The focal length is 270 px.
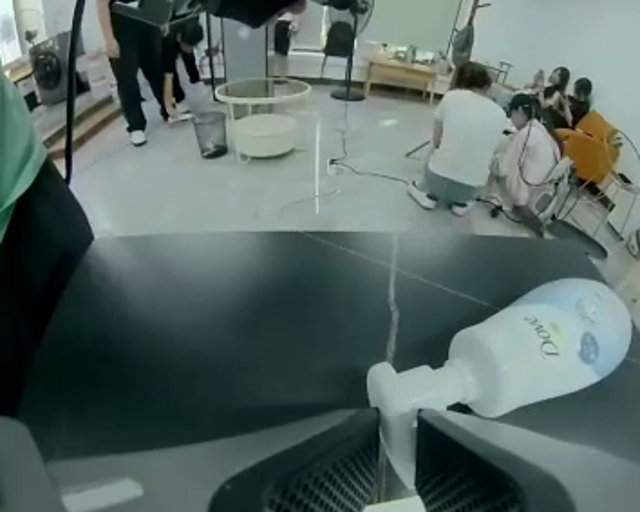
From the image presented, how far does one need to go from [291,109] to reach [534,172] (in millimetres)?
2359

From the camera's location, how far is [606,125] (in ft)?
4.923

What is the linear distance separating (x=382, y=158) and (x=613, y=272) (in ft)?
6.014

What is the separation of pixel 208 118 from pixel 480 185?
1.803m

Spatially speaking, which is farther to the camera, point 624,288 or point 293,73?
point 293,73

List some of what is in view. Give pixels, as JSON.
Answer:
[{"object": "bottle", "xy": [545, 346]}]

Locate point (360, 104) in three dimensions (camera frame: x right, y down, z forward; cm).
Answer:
(39.4, -175.0, 296.1)

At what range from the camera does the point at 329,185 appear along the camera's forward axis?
1.692m

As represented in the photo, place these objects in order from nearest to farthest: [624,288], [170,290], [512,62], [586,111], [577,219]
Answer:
1. [170,290]
2. [624,288]
3. [577,219]
4. [586,111]
5. [512,62]

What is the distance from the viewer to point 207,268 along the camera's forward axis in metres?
0.365

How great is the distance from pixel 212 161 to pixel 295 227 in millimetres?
1002

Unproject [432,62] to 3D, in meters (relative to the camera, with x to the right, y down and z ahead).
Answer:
(1.420, -2.781, 3.237)

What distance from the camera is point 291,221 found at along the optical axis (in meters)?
1.453

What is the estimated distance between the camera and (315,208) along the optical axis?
1527 millimetres

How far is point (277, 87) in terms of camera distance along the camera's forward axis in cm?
219.6

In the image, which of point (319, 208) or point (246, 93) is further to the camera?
point (246, 93)

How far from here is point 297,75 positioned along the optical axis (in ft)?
11.847

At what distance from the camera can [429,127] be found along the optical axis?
2.541m
